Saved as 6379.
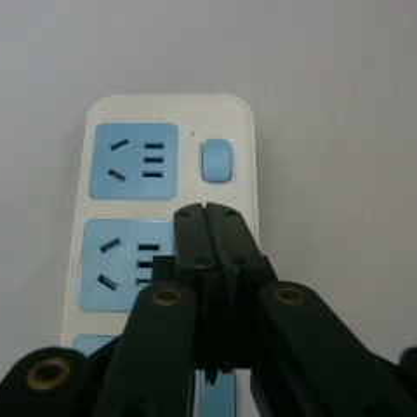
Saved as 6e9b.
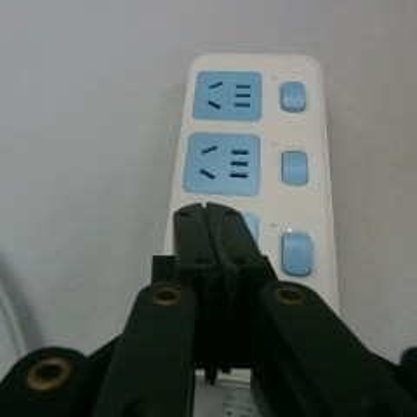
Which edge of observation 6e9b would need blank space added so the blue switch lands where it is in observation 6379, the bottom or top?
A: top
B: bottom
B
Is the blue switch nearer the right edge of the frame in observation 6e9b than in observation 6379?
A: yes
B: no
A
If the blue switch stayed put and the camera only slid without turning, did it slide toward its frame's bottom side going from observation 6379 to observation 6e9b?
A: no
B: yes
A
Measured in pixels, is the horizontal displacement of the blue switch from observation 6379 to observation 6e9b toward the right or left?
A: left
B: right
B
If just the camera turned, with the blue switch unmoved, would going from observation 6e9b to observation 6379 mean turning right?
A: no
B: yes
B
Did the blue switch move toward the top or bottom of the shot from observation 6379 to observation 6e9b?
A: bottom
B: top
A
